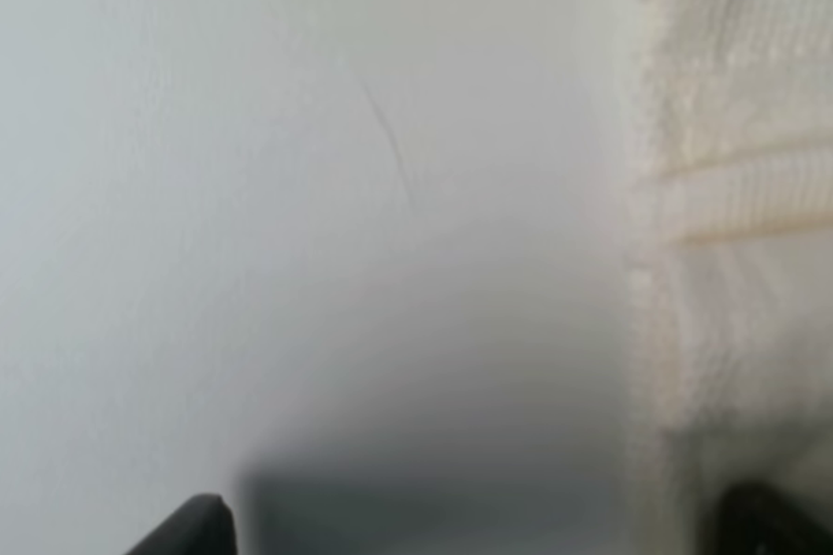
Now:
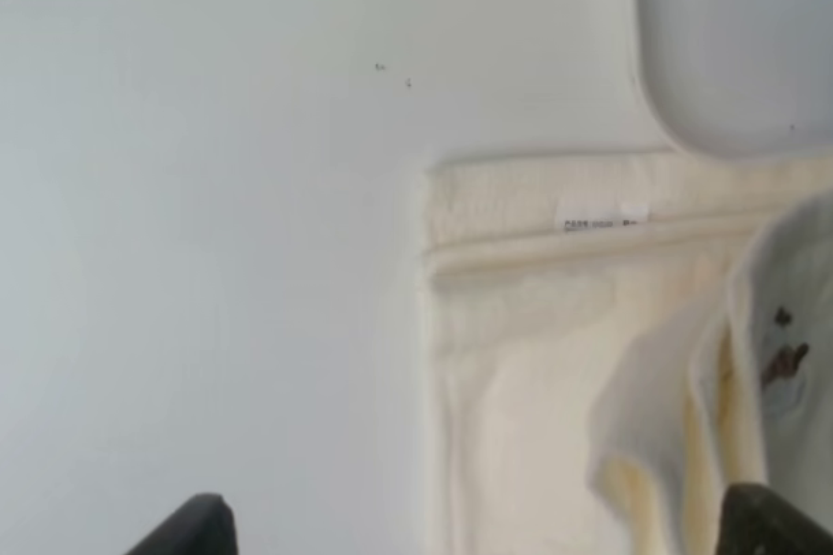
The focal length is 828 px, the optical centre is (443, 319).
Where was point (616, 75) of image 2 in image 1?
out of view
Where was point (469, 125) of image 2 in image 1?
out of view
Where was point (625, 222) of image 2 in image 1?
out of view
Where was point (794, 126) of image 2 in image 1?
out of view
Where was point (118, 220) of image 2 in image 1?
out of view
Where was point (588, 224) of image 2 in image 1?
out of view
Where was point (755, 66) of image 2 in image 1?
out of view
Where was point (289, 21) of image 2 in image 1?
out of view
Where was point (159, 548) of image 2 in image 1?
on the gripper
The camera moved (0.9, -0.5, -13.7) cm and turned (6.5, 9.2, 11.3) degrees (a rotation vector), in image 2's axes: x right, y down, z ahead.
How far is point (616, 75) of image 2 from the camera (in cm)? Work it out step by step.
Match in image 1: out of view, so can't triangulate
Estimated depth ≈ 23.6 cm
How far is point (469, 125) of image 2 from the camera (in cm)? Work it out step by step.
Match in image 1: out of view, so can't triangulate
Estimated depth ≈ 23.2 cm
